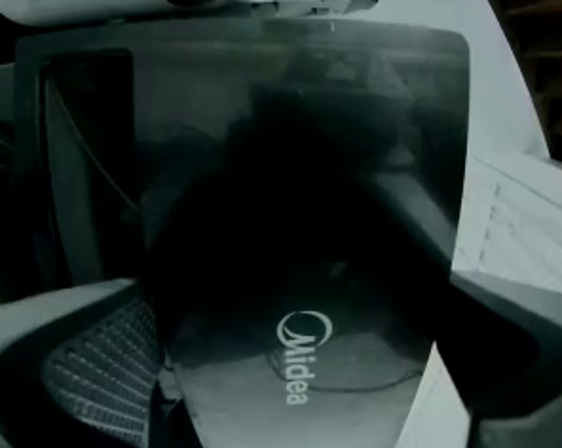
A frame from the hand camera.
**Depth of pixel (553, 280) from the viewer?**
1.70 m

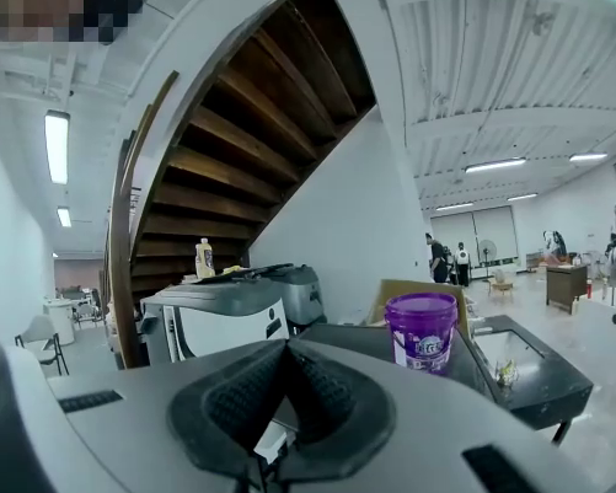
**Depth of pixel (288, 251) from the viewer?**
1.93 m

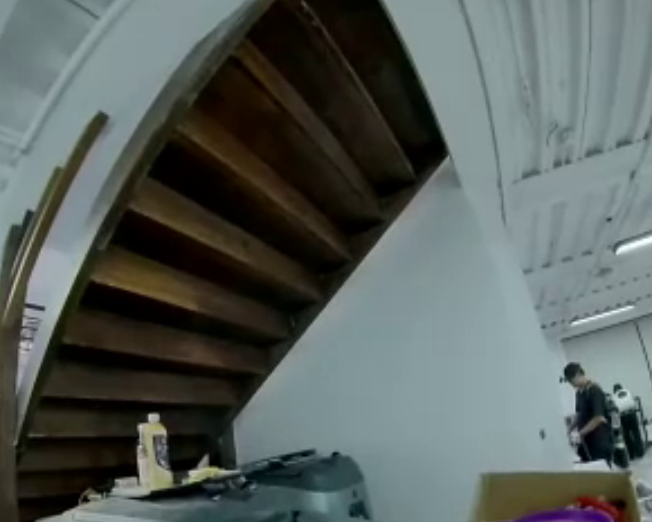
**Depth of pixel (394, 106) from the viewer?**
1.65 m

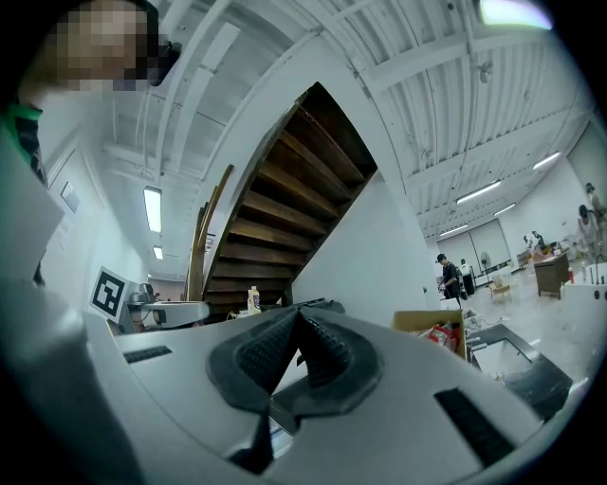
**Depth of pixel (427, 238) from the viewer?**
4.99 m

